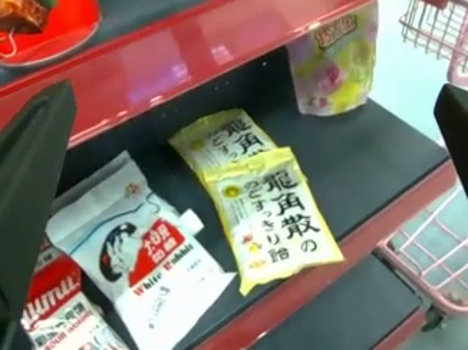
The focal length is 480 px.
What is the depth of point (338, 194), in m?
0.669
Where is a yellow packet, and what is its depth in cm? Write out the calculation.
Location: (276, 228)
Opposite edges: (226, 232), (315, 201)
Size in pixels = √((315 - 226)² + (232 - 201)²) = 94 px
True size ≈ 12.6 cm
Depth = focal length × true size / size in pixels = 480 × 12.6 / 94 = 64.3 cm
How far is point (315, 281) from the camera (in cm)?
59.5
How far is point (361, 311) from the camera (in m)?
0.933
